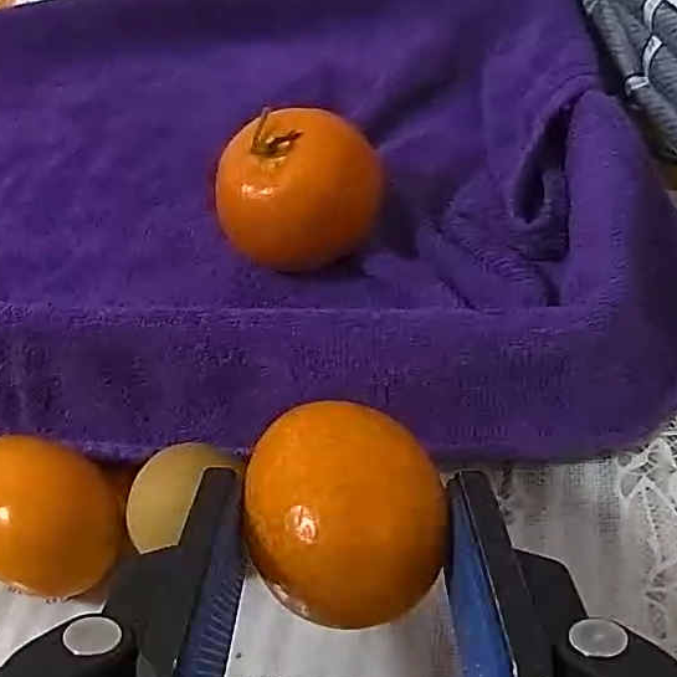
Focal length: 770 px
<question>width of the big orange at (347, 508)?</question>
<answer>I'd say 2.9 cm.</answer>
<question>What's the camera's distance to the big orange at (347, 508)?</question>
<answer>About 10.1 cm.</answer>
